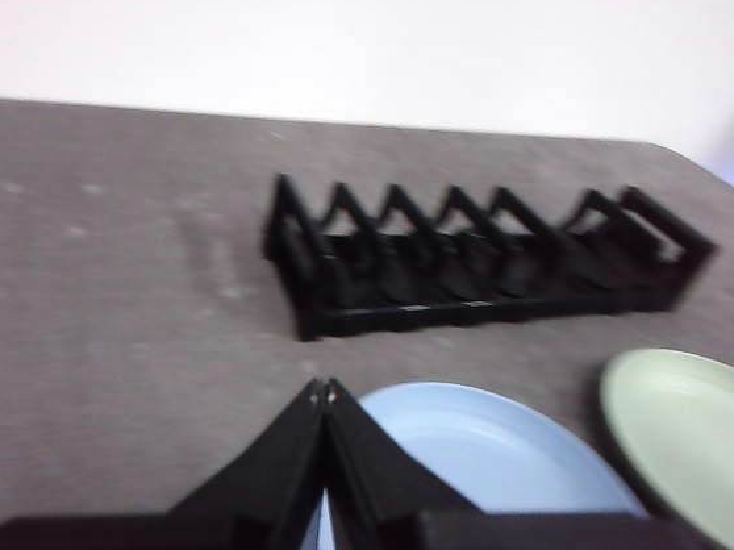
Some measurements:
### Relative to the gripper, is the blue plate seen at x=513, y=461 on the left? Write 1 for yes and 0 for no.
0

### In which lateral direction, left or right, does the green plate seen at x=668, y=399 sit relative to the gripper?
right

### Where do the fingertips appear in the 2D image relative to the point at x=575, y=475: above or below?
above

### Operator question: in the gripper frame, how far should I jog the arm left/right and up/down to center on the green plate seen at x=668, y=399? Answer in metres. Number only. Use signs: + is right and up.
0.274, -0.184

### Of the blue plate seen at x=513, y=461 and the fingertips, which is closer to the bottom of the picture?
the blue plate seen at x=513, y=461

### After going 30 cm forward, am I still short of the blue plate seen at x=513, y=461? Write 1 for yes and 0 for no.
0

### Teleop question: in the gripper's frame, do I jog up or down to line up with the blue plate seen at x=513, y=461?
down

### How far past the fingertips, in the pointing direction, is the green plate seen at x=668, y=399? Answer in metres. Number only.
0.297

